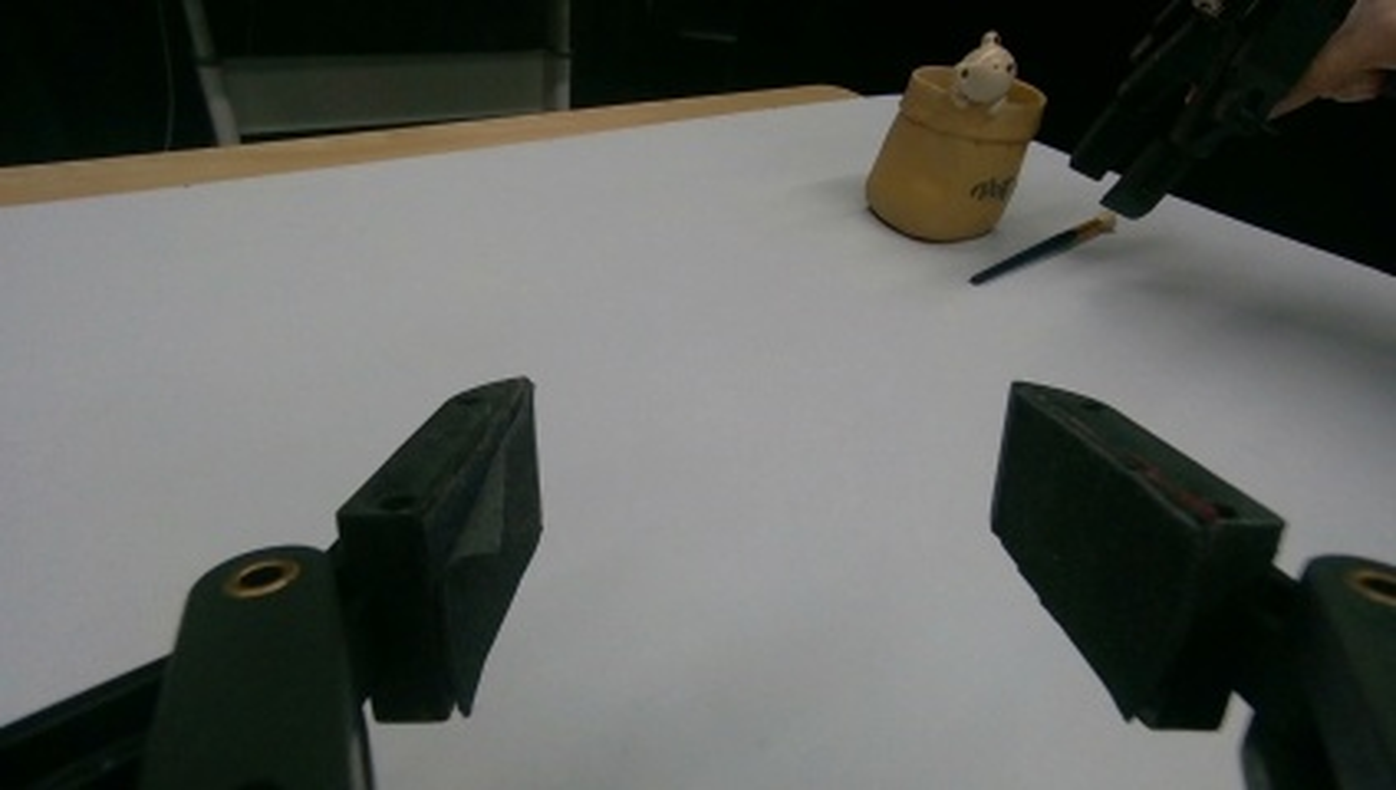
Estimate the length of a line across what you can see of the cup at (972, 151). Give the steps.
Physical span ≈ 7.4 cm
Opposite edges: (896, 119), (1020, 172)
Apparent span = √((1020 - 896)² + (172 - 119)²) = 135 px
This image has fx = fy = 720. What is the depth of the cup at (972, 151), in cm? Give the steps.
Depth = focal length × physical span / apparent span = 720 × 7.4 / 135 = 39.5 cm
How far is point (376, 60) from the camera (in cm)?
146.6
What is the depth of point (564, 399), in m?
0.253
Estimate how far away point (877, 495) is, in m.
0.238
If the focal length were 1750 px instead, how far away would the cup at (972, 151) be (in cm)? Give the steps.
Depth = focal length × physical span / apparent span = 1750 × 7.4 / 135 = 95.9 cm
